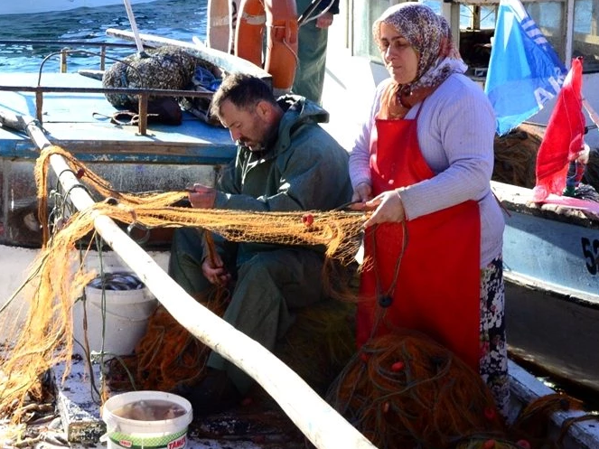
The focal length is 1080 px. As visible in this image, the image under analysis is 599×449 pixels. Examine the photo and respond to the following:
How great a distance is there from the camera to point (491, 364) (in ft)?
14.7

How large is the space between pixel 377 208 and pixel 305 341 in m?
0.94

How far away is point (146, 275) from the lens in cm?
353

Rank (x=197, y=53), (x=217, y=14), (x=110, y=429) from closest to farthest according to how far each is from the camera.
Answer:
(x=110, y=429) < (x=197, y=53) < (x=217, y=14)

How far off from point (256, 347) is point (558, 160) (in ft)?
13.1

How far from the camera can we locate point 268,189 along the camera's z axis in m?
4.85

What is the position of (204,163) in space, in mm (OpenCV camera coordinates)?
(-481, -311, 5452)

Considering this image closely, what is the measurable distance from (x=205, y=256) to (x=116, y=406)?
88cm

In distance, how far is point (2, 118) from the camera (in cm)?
546

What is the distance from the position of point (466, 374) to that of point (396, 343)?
0.31m

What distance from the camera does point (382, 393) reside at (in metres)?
4.24

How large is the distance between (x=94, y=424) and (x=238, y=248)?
3.35ft

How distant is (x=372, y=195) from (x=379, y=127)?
28 centimetres

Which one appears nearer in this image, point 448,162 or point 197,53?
point 448,162

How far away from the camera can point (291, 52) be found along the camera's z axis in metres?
6.66

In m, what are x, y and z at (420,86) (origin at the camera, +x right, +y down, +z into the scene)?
(0.47, -0.53, 4.18)

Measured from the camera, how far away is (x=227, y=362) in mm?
4650

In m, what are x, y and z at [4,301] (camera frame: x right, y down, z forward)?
(-1.50, 0.39, 5.42)

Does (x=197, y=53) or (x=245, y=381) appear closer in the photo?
(x=245, y=381)

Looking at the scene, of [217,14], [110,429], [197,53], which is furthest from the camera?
[217,14]

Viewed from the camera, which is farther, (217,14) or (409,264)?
(217,14)

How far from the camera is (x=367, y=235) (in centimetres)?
439

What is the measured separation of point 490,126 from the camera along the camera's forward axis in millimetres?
4175
